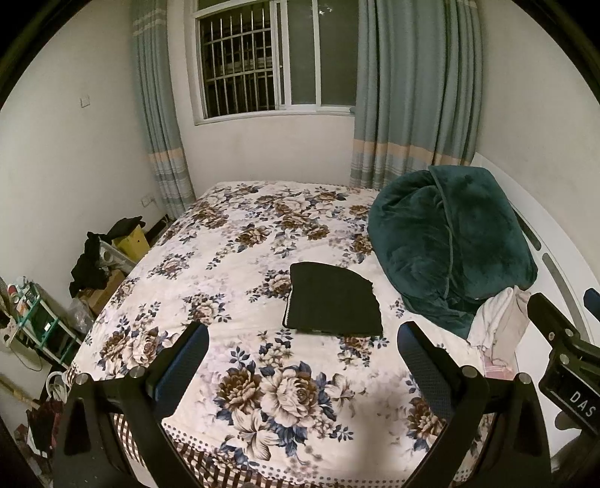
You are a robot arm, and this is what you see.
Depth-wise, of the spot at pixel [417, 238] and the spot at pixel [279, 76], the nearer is the spot at pixel [417, 238].
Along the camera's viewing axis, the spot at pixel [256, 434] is 47cm out.
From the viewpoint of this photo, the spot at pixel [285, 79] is 132cm away.
